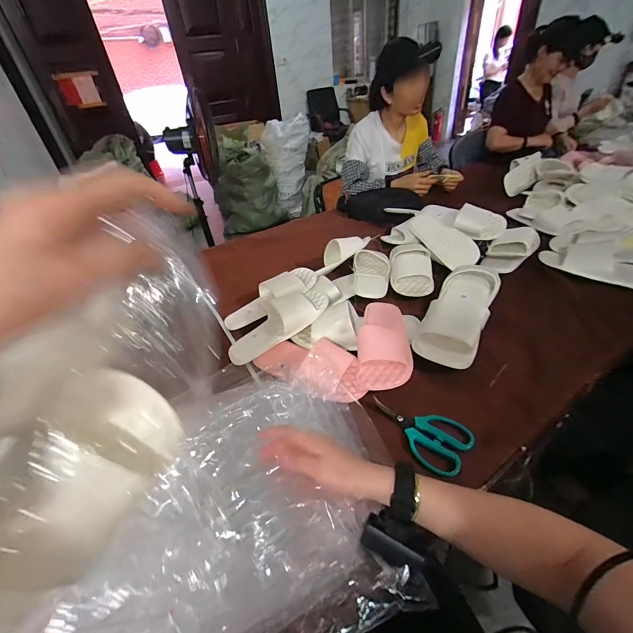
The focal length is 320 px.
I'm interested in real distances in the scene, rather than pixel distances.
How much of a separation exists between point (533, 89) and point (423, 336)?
2.12 metres

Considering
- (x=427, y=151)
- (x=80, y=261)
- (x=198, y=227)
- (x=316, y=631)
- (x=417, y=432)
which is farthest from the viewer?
(x=198, y=227)

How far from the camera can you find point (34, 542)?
19.0cm

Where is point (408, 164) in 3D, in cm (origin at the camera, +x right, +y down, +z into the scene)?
(39.4, -65.1, 136.7)

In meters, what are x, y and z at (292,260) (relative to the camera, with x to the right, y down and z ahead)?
(-0.071, -0.168, 0.956)

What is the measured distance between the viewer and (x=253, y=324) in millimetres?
716

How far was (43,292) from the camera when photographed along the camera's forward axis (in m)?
0.17

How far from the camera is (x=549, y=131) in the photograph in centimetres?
206.3

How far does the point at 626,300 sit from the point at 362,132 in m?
1.01

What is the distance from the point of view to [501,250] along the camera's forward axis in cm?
81.3

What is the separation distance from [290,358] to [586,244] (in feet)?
2.58

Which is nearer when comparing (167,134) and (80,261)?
(80,261)

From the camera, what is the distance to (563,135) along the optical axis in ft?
6.34

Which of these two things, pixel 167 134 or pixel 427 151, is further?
pixel 167 134

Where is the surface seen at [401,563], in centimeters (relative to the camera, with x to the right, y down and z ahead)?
(9.5, 27.6, 36.1)

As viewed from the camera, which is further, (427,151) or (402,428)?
(427,151)

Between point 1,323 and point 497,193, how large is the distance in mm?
1394

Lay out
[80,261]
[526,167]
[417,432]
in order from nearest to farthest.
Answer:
[80,261] → [417,432] → [526,167]

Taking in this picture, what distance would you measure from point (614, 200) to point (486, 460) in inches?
40.01

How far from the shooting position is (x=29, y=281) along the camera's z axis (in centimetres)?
16.0

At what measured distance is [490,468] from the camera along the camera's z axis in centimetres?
48.8

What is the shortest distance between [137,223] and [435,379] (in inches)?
19.88

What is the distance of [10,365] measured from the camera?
191 millimetres
